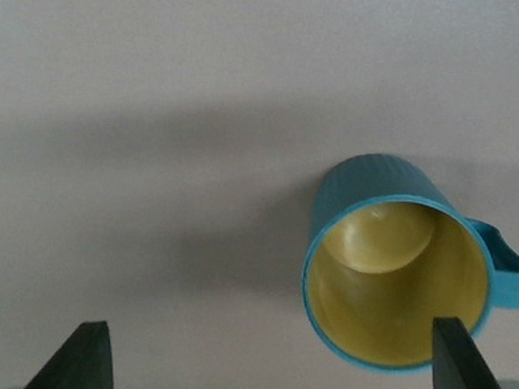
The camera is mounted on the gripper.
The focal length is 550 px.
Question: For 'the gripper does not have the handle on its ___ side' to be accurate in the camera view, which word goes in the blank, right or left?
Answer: left

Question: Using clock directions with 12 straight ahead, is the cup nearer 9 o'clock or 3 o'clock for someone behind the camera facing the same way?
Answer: 3 o'clock

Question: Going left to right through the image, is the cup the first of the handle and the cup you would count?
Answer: yes

